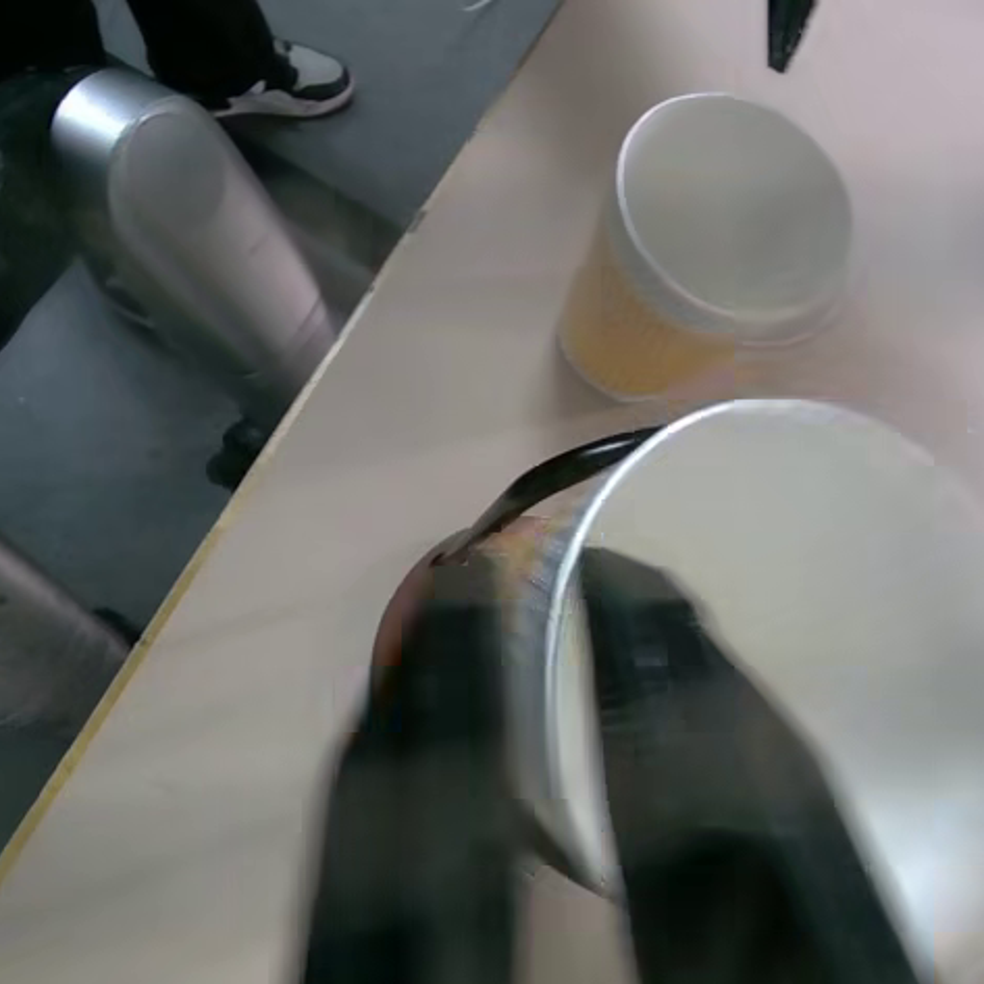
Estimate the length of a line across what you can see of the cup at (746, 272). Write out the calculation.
Real span ≈ 6.9 cm
Opposite edges: (602, 221), (837, 304)
Span in the image = √((837 - 602)² + (304 - 221)²) = 249 px
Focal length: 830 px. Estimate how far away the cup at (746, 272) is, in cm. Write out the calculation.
Distance from the camera = focal length × real span / span in the image = 830 × 6.9 / 249 = 23.0 cm
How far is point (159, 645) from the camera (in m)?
0.251
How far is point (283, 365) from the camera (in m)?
0.523
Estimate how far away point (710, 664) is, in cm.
7.2
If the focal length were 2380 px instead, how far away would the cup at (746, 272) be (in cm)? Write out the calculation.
Distance from the camera = focal length × real span / span in the image = 2380 × 6.9 / 249 = 66.0 cm
